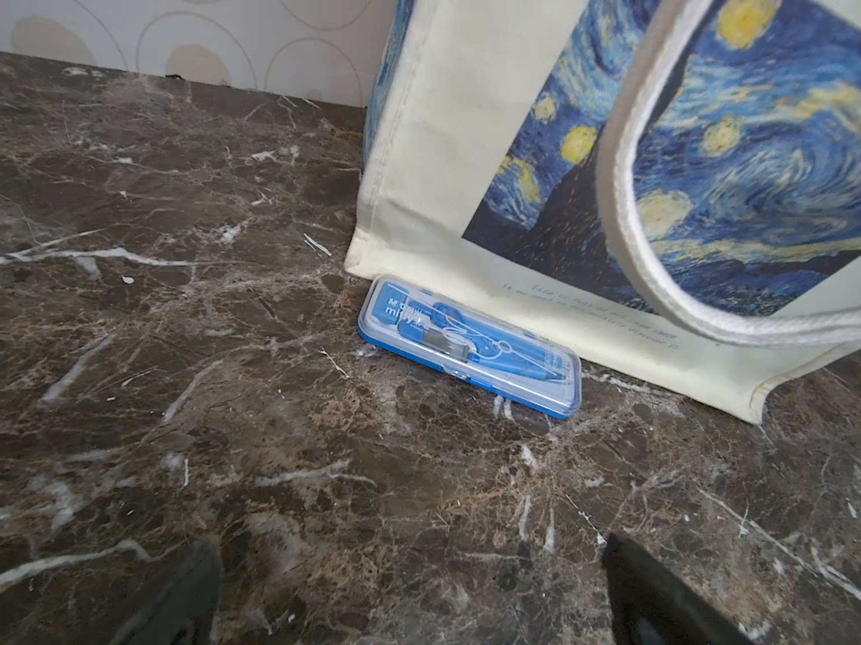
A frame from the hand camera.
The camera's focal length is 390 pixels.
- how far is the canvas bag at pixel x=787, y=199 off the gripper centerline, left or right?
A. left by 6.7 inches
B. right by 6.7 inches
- B
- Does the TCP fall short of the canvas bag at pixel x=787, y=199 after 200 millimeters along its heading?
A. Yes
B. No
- B
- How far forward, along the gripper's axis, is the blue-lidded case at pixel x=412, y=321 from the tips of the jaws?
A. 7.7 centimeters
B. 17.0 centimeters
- B
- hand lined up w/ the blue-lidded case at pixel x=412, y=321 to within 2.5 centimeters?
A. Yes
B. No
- A
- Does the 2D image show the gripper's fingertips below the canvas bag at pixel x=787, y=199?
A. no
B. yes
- B
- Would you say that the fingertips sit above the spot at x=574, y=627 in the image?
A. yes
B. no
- A
